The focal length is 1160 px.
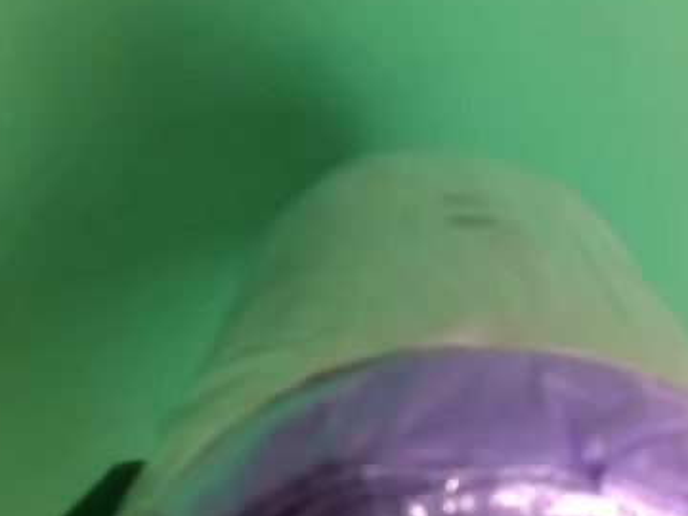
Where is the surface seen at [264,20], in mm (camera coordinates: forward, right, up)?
(306, -21, 62)

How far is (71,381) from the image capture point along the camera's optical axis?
29.9 centimetres

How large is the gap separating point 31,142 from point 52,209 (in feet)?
0.057

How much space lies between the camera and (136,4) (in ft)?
0.933

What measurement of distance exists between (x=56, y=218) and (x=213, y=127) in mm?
47

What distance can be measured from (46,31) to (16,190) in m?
0.038

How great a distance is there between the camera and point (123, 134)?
290 mm

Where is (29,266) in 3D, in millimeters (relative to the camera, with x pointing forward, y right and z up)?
(284, -75, -2)

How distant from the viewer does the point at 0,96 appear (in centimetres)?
27.1

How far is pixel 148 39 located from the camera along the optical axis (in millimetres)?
288

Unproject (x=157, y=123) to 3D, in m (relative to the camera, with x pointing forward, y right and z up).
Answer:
(0.295, -0.047, 0.034)

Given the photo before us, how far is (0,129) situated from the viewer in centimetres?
27.3

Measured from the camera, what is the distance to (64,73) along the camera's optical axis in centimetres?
27.8

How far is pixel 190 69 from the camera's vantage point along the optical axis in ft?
0.972

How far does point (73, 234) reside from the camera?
28.9cm
